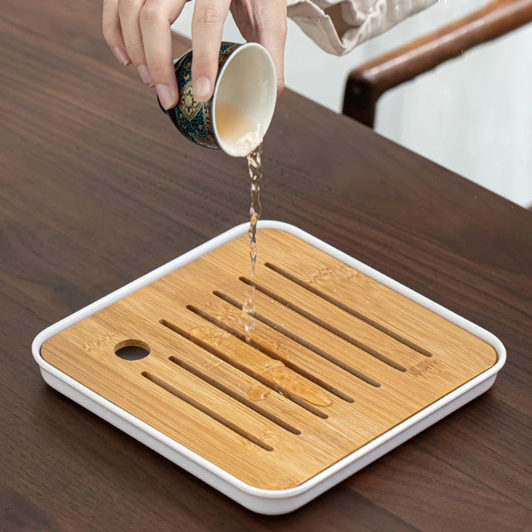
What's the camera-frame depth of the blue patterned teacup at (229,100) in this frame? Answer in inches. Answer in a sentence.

In this image, the depth of the blue patterned teacup at (229,100) is roughly 33.4 in.

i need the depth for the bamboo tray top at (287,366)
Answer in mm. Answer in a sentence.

The bamboo tray top at (287,366) lies at roughly 825 mm from the camera.

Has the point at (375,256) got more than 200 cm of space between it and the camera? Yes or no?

No.

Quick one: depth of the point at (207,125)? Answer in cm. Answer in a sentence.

The estimated depth of the point at (207,125) from the camera is 78.6 cm.

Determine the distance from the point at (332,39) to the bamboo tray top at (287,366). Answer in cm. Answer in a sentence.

The point at (332,39) and the bamboo tray top at (287,366) sit about 36.9 cm from each other.

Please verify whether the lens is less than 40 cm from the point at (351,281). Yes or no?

No.

